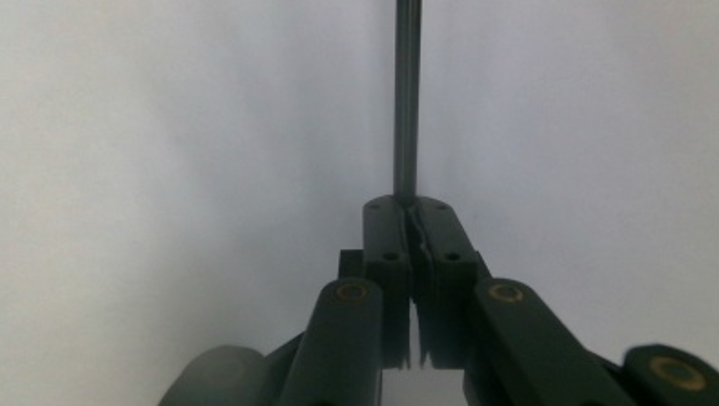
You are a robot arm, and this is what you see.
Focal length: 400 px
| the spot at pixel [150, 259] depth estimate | 13.1 centimetres |
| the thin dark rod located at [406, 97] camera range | 9.9 centimetres |
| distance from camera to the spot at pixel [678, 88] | 11.0 centimetres |
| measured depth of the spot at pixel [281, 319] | 12.9 centimetres |
